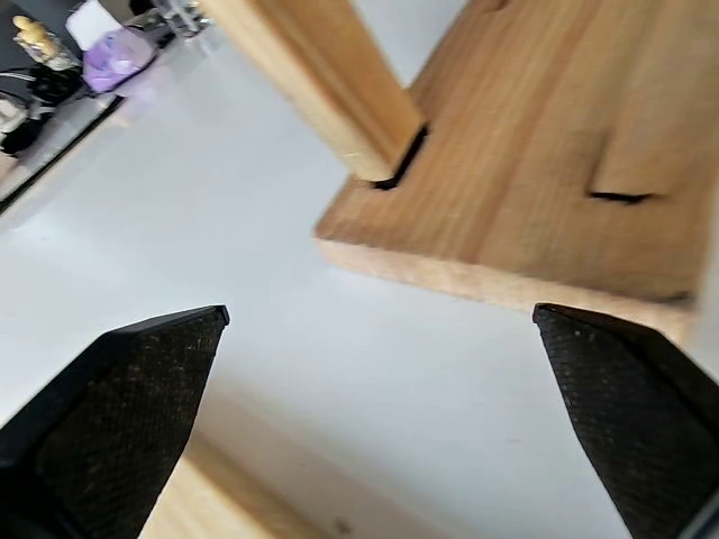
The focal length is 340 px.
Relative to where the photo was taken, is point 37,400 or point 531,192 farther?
point 531,192

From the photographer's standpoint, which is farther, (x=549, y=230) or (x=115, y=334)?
(x=549, y=230)

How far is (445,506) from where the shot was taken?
0.104 meters

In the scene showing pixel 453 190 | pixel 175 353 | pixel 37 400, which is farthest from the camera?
pixel 453 190

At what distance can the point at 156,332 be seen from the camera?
6.9 cm

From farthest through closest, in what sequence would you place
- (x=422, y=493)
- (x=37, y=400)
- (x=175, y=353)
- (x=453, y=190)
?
(x=453, y=190)
(x=422, y=493)
(x=175, y=353)
(x=37, y=400)

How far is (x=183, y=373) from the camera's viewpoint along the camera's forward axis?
77 millimetres

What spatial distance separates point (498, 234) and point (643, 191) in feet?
0.158

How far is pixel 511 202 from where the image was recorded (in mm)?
137

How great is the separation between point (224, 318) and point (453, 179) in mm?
117

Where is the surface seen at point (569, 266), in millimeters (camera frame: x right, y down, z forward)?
(66, -8, 113)

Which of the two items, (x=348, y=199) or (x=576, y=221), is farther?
(x=348, y=199)

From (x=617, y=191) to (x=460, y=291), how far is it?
0.212ft

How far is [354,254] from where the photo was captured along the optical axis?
6.48 inches

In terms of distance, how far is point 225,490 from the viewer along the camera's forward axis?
0.118 m

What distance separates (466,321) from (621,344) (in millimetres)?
74

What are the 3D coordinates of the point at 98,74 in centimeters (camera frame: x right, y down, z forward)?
(-50.5, -40.5, 62.9)

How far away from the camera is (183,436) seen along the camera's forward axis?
0.251 ft

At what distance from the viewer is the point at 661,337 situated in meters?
0.064

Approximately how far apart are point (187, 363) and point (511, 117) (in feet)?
0.566

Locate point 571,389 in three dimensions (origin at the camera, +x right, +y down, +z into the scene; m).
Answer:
(0.047, 0.023, 0.080)

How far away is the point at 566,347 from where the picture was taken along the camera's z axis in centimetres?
8.1
